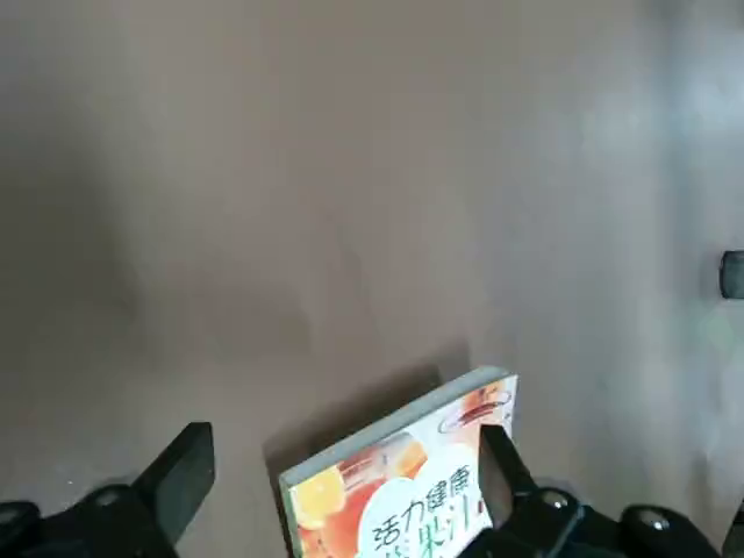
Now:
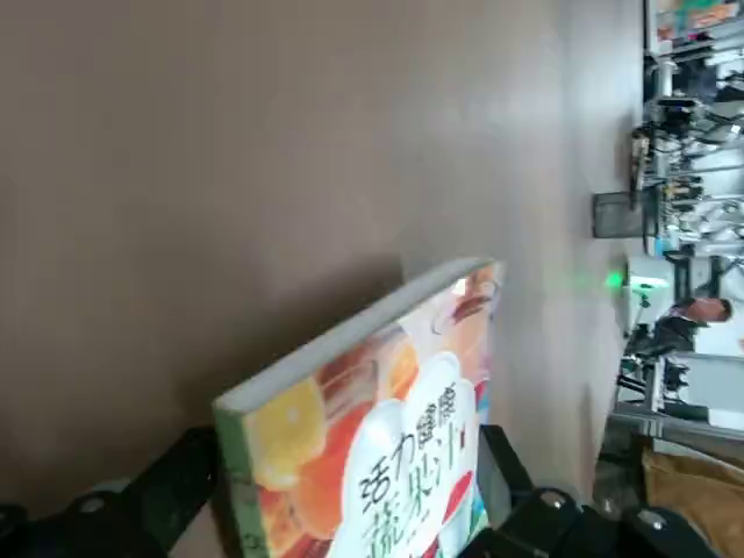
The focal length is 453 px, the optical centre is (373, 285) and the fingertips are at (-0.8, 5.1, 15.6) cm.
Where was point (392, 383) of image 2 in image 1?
[401, 467]
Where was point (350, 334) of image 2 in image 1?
[368, 437]
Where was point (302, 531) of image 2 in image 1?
[328, 554]
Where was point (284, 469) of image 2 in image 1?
[314, 517]
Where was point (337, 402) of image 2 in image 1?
[353, 481]
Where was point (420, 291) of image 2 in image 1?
[432, 402]
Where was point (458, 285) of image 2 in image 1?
[464, 398]
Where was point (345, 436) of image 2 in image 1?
[360, 500]
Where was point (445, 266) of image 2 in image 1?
[463, 379]
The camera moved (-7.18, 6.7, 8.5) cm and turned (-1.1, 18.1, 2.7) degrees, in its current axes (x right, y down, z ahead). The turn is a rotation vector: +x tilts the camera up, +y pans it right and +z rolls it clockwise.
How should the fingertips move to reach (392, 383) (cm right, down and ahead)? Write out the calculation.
Same point in image 1: (401, 467)
Lens distortion: small
Without the rotation = (401, 467) rotated by (1.1, -18.1, -2.7) degrees = (264, 464)
Parallax in x = 264 - 392 = -128 px
Pixels from centre = 264 - 373 = -109 px
Depth = (focal length * move right - pixels from centre * move ahead) / parallax = (453 * (-7.18) - (-109) * 8.5) / (-128) = (-3252.54 - (-926.5)) / (-128) = -2326.04 / (-128) = 18.2 cm
Right of the camera = (x - centre x) * depth / focal length = (392 - 373) * 18.2 / 453 = 0.8 cm
Down from the camera = (y - centre y) * depth / focal length = (383 - 285) * 18.2 / 453 = 3.9 cm
From the fingertips = (right, down, depth) - fingertips = (0.8, 3.9, 18.2) - (-0.8, 5.1, 15.6) = (1.6, -1.2, 2.6) cm
Between the fingers? no
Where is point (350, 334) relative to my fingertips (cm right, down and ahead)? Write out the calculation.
Same point in image 1: (368, 437)
Lens distortion: small
Without the rotation = (368, 437) rotated by (1.1, -18.1, -2.7) degrees = (228, 439)
Parallax in x = 228 - 350 = -122 px
Pixels from centre = 228 - 373 = -145 px
Depth = (focal length * move right - pixels from centre * move ahead) / parallax = (453 * (-7.18) - (-145) * 8.5) / (-122) = (-3252.54 - (-1232.5)) / (-122) = -2020.04 / (-122) = 16.6 cm
Right of the camera = (x - centre x) * depth / focal length = (350 - 373) * 16.6 / 453 = -0.8 cm
Down from the camera = (y - centre y) * depth / focal length = (334 - 285) * 16.6 / 453 = 1.8 cm
From the fingertips = (right, down, depth) - fingertips = (-0.8, 1.8, 16.6) - (-0.8, 5.1, 15.6) = (0.0, -3.3, 1.0) cm
Between the fingers? no
